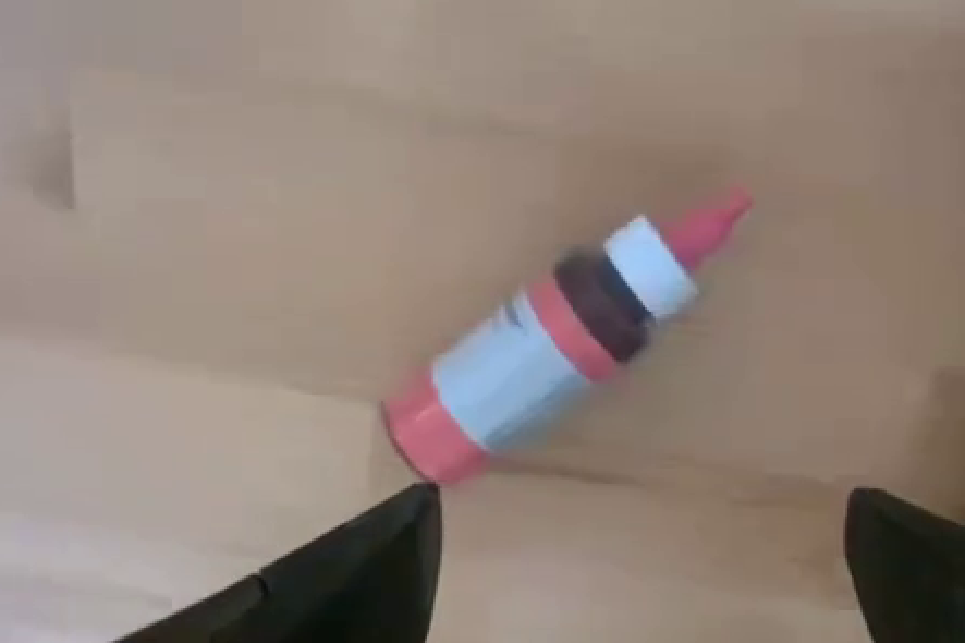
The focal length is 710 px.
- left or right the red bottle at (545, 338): Left.
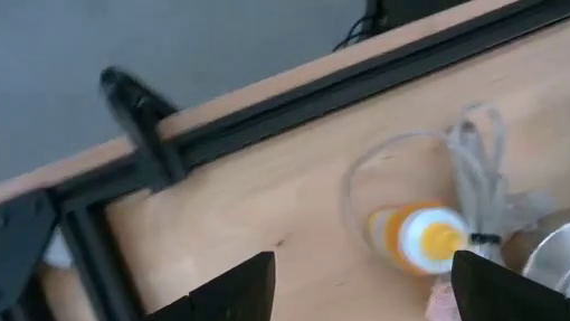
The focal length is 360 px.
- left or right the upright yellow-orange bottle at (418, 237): Right.
